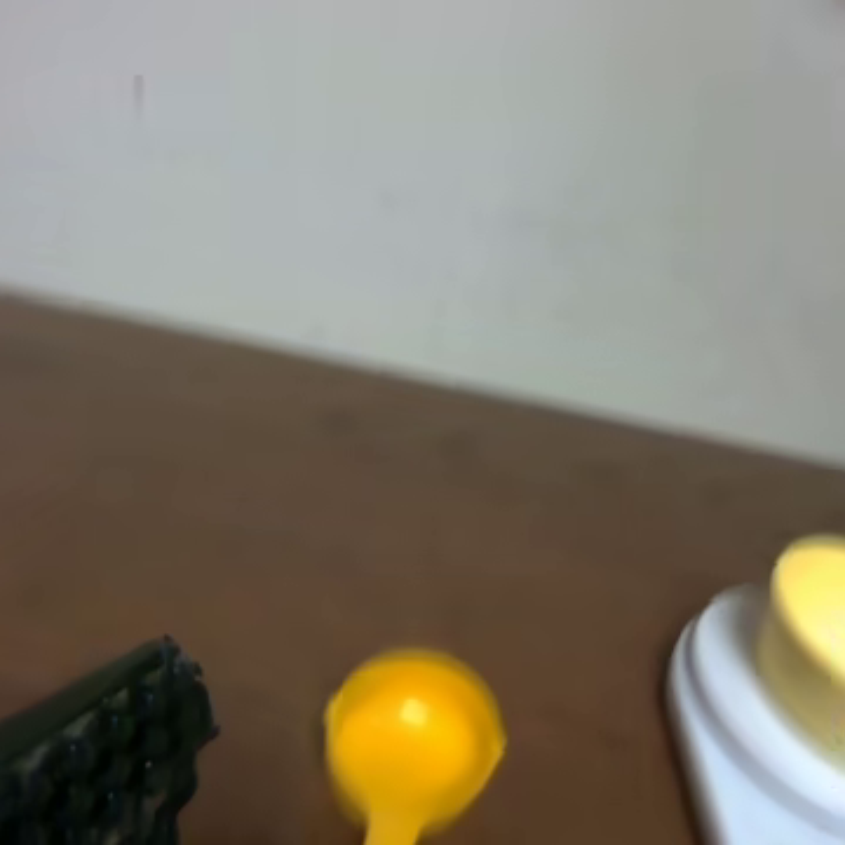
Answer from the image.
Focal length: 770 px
Prompt: From the end effector's own viewpoint, up or down to point at the scoop at (414, 712)?
Response: down

Prompt: To center the gripper on the scoop at (414, 712), go left or right?
Response: left

Prompt: The scoop at (414, 712) — how far ahead of the fingertips along the approach axis? Report lengths in cm.
Response: 15.8

